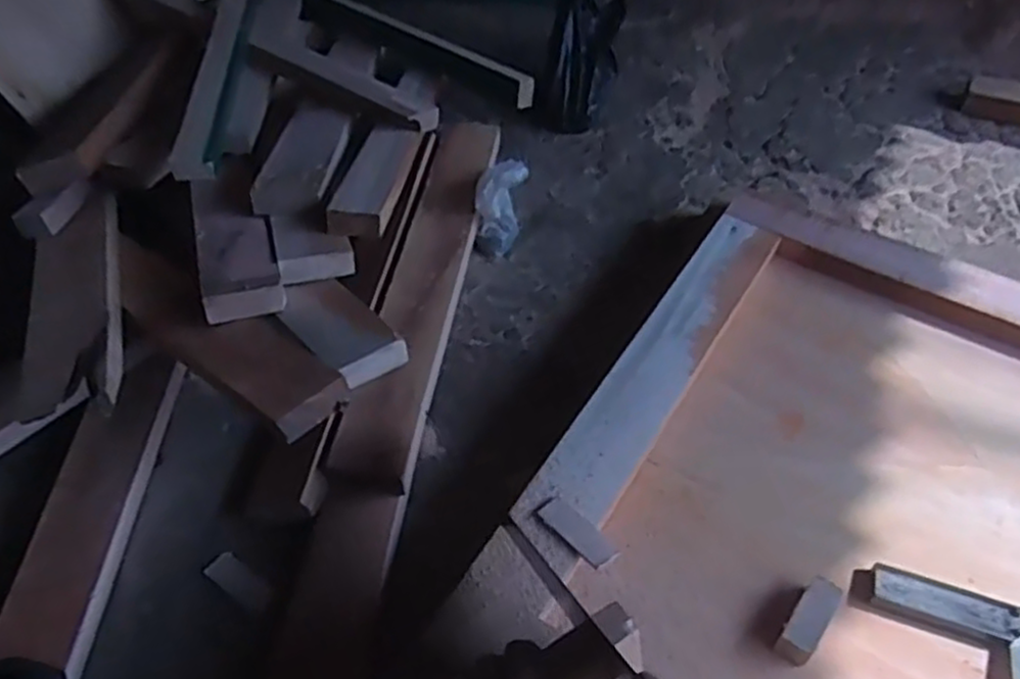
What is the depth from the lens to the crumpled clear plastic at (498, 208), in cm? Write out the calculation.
Opposite edges: (506, 160), (489, 257)
Real span across the line of sight ≈ 13.3 cm
Span in the image = sqrt((506 - 489)^2 + (257 - 160)^2) = 98 px
Focal length ≈ 770 px
Depth = focal length * real span / span in the image = 770 * 13.3 / 98 = 104.5 cm
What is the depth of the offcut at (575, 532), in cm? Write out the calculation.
Opposite edges: (544, 502), (610, 561)
Real span across the line of sight ≈ 8.1 cm
Span in the image = sqrt((610 - 544)^2 + (561 - 502)^2) = 89 px
Depth = focal length * real span / span in the image = 770 * 8.1 / 89 = 70.1 cm
